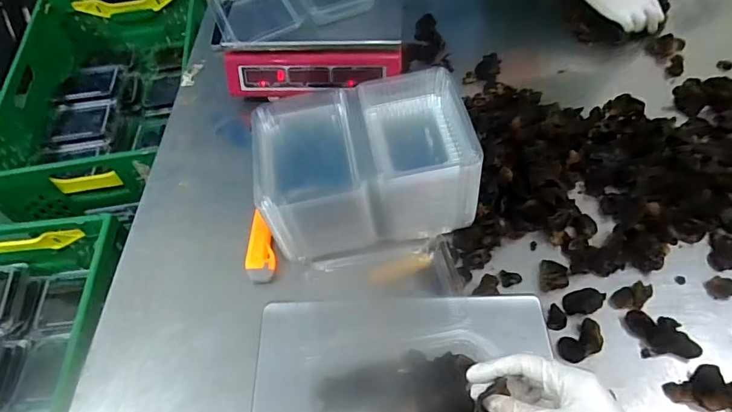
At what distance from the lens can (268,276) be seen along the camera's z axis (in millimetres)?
634

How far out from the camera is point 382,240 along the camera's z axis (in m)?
0.627

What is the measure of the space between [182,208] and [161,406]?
0.940ft

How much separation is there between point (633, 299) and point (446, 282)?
0.235 m

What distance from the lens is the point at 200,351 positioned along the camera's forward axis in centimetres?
58.8

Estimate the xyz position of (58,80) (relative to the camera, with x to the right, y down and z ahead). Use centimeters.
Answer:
(-76.3, -31.1, 116.1)

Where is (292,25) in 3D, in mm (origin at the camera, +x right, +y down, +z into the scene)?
(-118, -291, 752)

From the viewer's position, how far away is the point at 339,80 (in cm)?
79.9

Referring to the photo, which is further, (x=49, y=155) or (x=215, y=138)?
(x=49, y=155)

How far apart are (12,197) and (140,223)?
1.175 feet

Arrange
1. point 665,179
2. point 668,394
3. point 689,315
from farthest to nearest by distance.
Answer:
point 665,179, point 689,315, point 668,394

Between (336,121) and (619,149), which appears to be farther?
(619,149)

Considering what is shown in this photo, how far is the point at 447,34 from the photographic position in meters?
1.132

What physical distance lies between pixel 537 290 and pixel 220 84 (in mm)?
660

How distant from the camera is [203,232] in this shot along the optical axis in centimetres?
69.0

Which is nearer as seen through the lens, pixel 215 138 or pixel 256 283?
pixel 256 283

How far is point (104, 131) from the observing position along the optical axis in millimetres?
1044

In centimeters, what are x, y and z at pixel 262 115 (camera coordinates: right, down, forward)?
(-14.1, -12.4, 63.8)

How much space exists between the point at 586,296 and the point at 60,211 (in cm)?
94.6

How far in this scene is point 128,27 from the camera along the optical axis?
4.161 feet

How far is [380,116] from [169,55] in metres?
0.918

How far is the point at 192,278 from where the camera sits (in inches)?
25.56

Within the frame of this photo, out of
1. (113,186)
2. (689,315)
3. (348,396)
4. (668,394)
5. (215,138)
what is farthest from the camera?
(113,186)
